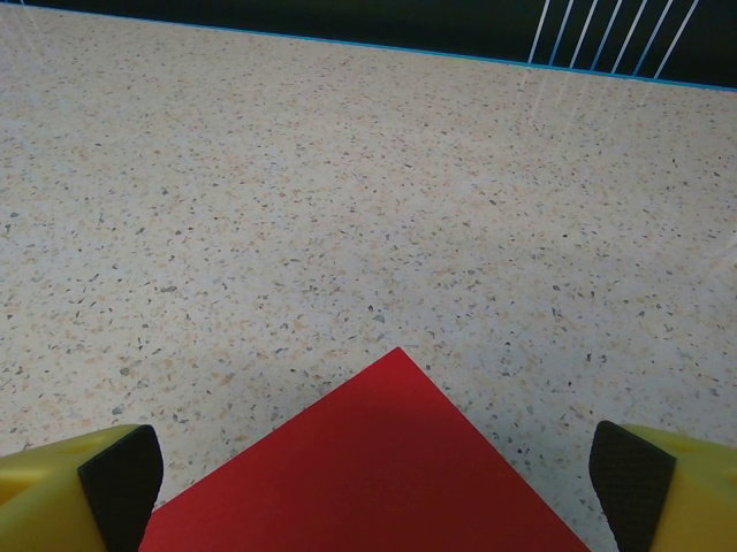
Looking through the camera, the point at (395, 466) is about 16.7 centimetres away.
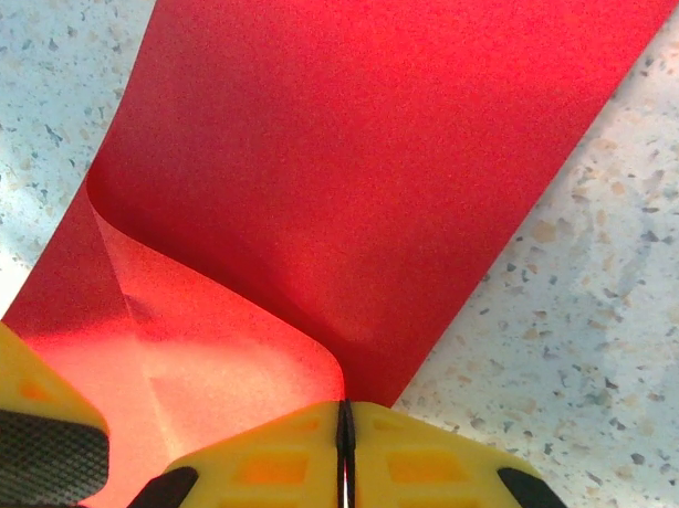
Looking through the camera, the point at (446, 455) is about 6.6 centimetres away.
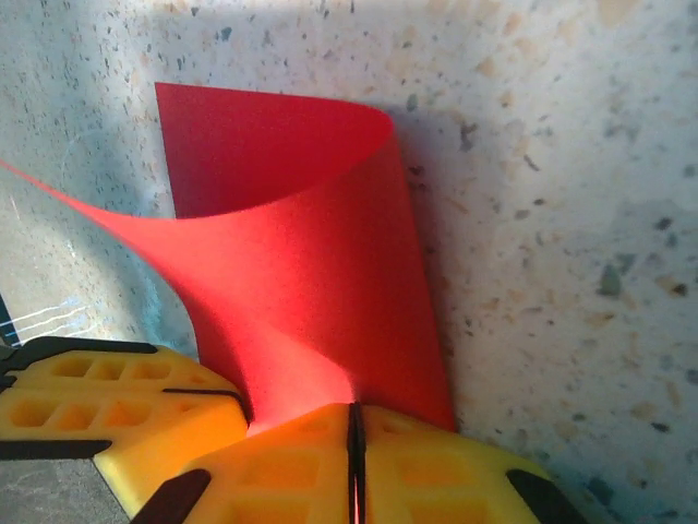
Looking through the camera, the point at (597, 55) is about 4.4 centimetres away.
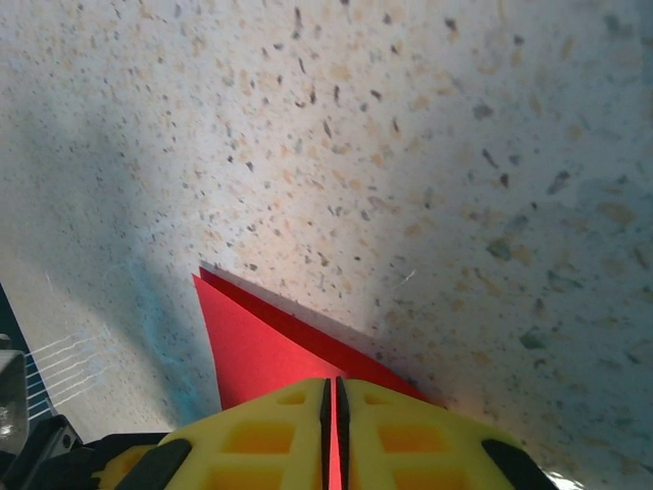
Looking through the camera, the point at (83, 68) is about 15.5 centimetres away.
